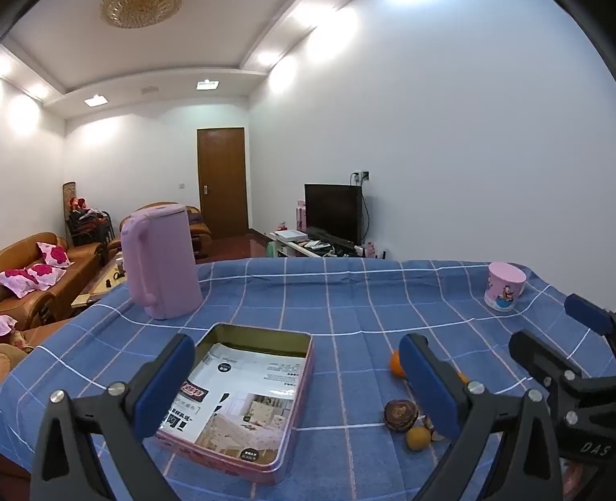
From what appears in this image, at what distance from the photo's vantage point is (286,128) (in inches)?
112.94

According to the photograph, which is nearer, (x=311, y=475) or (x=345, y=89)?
(x=311, y=475)

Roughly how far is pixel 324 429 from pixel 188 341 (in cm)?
20.8

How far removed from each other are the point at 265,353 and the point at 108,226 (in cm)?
419.1

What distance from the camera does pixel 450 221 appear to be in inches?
48.43

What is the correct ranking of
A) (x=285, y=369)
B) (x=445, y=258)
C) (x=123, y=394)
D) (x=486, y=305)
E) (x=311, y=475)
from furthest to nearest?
(x=445, y=258)
(x=486, y=305)
(x=285, y=369)
(x=311, y=475)
(x=123, y=394)

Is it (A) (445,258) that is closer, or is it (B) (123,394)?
(B) (123,394)

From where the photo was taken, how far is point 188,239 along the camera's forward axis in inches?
18.38

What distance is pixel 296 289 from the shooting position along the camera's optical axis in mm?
526

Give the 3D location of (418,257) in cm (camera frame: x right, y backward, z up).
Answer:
(71.6, -147.9, -3.7)

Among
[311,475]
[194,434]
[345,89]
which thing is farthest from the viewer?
[345,89]

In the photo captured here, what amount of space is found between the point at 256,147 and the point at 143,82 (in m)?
2.286

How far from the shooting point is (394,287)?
1.706ft

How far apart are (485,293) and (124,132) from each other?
4.881 metres

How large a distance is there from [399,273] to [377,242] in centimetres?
132.2

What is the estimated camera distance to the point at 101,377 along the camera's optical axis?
0.764 ft

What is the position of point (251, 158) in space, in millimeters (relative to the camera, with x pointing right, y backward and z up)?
(-1024, -4236, 1701)

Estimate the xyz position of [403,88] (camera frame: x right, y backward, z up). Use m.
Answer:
(0.638, -1.288, 1.078)

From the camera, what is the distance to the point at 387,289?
0.519m

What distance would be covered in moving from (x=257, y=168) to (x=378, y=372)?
4.127 metres

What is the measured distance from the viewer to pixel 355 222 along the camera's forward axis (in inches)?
70.80

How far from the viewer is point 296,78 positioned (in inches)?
95.89
